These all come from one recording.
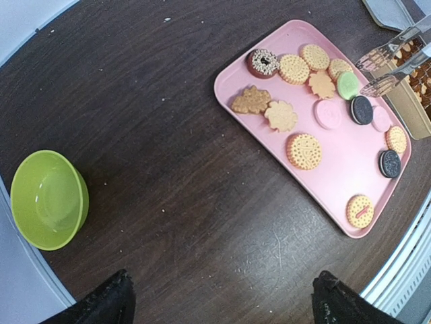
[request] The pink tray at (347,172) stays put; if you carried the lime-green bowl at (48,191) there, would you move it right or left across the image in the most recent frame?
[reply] right
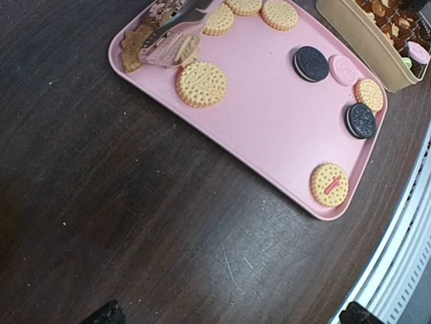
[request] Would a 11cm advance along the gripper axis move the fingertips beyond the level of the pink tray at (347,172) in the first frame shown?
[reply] no
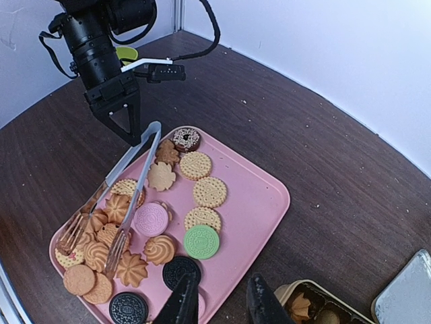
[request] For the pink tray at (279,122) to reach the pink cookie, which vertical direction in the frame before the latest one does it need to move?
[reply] up
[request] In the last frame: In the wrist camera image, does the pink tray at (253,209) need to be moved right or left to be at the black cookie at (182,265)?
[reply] left
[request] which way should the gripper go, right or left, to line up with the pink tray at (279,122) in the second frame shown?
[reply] right
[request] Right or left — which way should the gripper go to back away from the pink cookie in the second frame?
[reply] left
